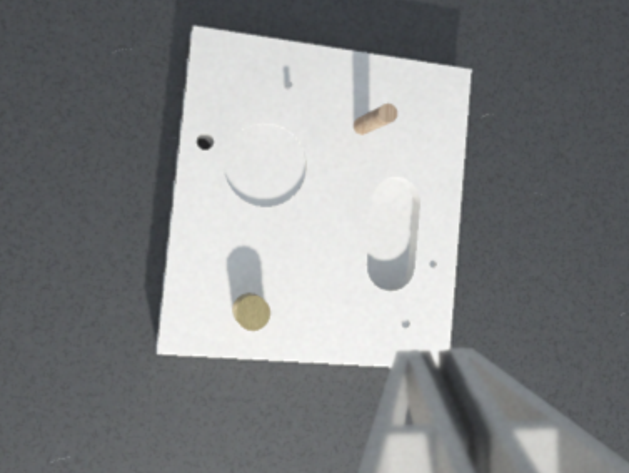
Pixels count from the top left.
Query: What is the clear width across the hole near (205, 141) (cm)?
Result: 1.1
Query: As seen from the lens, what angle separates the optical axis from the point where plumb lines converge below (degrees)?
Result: 13
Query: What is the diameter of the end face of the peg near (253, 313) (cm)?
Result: 2.1
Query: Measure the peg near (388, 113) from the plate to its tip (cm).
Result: 5.4
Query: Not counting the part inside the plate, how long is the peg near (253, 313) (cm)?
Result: 1.9
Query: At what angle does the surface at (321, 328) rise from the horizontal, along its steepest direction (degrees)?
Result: 0
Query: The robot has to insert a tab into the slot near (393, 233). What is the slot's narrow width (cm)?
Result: 3.3
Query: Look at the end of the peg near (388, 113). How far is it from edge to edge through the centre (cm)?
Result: 1.2
